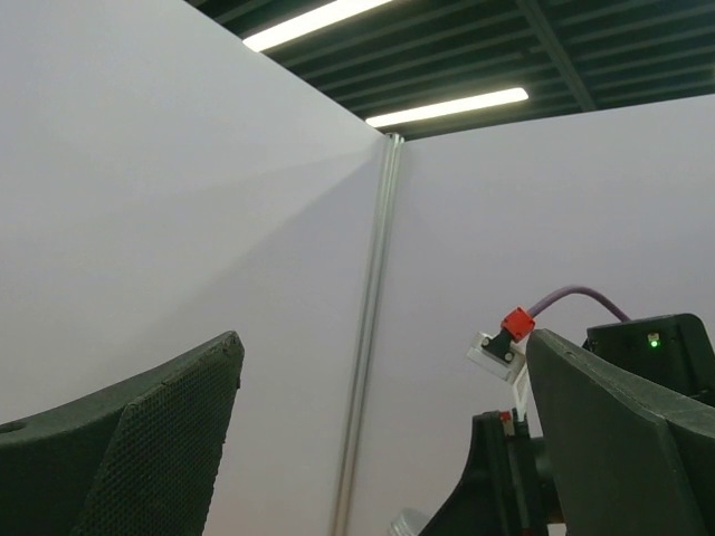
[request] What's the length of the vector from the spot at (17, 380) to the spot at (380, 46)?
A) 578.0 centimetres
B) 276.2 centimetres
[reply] B
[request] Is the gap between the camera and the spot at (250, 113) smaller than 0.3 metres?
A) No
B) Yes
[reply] A
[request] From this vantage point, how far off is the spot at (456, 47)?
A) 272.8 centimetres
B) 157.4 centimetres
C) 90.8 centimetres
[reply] A
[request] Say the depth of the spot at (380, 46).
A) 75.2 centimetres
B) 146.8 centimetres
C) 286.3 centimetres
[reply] C
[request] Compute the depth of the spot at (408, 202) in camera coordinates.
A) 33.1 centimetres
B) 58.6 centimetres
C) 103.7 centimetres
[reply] C
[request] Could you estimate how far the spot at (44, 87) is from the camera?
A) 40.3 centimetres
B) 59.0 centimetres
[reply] B
